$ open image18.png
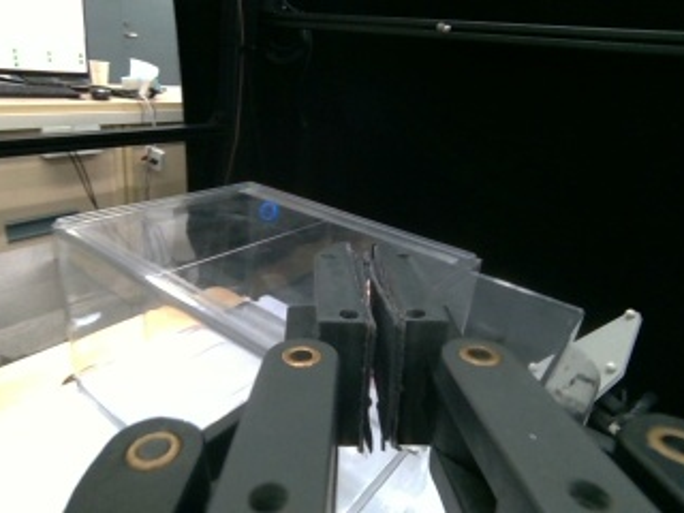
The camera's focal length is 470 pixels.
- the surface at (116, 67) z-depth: 1992 mm.
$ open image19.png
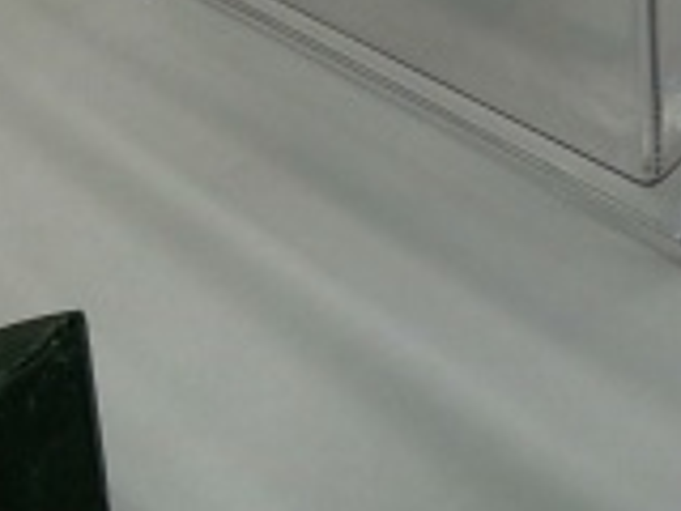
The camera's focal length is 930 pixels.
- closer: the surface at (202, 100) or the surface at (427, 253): The surface at (427, 253).
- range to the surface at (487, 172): 161 mm.
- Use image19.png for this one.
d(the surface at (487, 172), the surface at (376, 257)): 25 mm.
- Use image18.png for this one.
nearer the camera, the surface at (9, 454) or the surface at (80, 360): The surface at (80, 360).
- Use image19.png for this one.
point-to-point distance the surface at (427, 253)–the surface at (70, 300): 65 mm.
